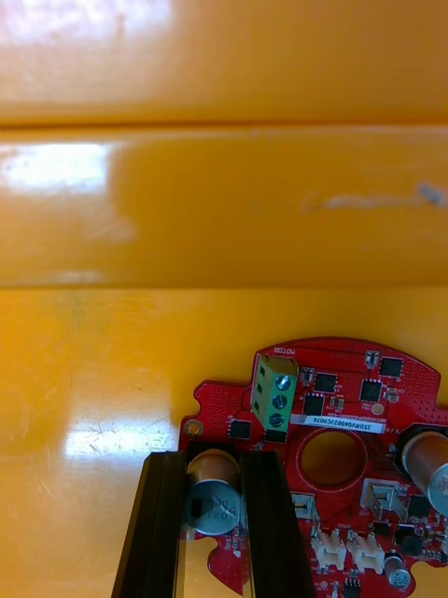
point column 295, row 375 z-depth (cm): 9.1
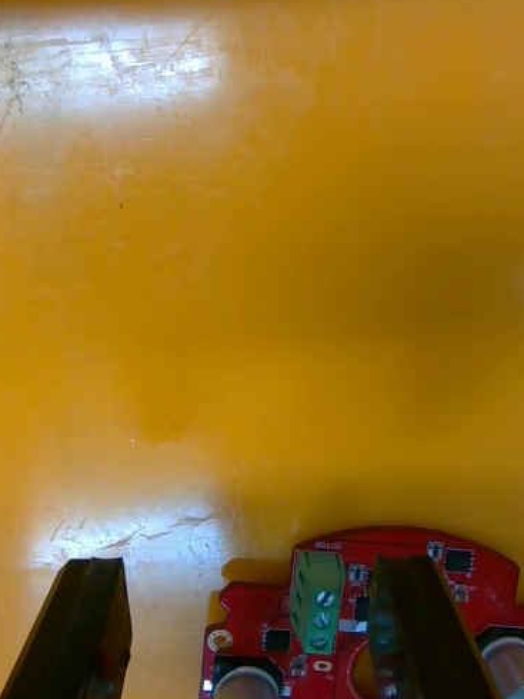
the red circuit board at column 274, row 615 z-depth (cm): 14.0
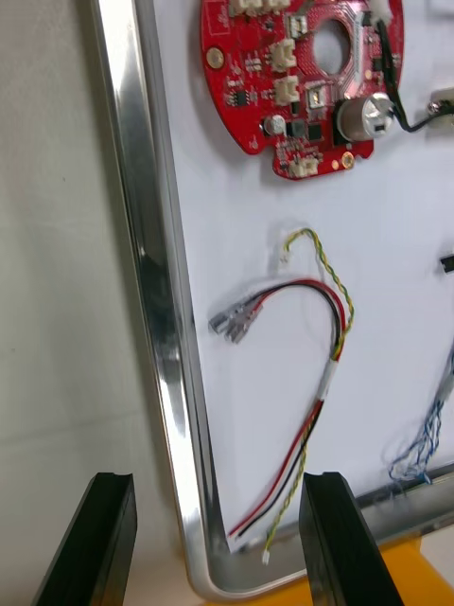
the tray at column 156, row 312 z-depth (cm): 15.3
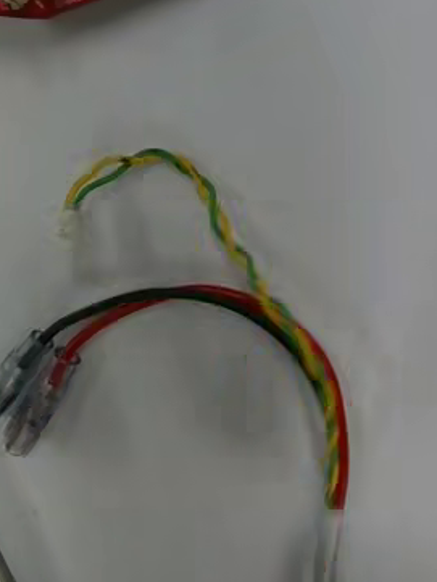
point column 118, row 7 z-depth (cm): 9.8
